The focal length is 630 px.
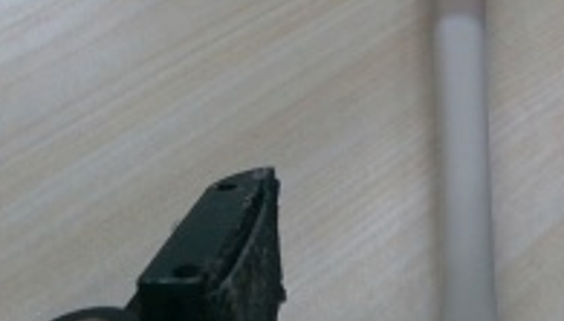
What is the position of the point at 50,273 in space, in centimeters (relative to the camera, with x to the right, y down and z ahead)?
(-6.4, 3.2, 18.9)

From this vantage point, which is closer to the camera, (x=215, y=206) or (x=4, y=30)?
(x=215, y=206)

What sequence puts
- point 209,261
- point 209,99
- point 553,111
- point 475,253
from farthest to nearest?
1. point 209,99
2. point 553,111
3. point 475,253
4. point 209,261

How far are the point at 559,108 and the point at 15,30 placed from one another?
195 millimetres

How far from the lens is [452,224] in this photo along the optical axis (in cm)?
17.0

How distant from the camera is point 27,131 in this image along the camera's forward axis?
219 millimetres

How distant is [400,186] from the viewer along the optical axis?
18.4 cm

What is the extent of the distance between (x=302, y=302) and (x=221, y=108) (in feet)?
0.241

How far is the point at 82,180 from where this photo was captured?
20.5 cm

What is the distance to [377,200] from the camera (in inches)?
7.21

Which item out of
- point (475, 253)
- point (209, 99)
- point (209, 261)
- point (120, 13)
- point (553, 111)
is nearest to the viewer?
point (209, 261)

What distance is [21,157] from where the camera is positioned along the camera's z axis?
0.214 m

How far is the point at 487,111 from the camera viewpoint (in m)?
0.194

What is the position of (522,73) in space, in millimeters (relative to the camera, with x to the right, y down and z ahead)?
(80, -29, 200)

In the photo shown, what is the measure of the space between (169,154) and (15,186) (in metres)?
0.047

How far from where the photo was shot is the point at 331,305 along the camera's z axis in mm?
168

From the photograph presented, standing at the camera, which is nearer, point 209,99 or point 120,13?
point 209,99

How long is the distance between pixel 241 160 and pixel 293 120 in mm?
21

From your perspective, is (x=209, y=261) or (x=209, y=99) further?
(x=209, y=99)

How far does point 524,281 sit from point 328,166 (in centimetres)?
6.7

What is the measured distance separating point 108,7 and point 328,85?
0.093 metres

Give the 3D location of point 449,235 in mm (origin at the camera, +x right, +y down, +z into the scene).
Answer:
(47, 21, 169)

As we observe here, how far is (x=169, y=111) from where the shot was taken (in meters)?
0.214
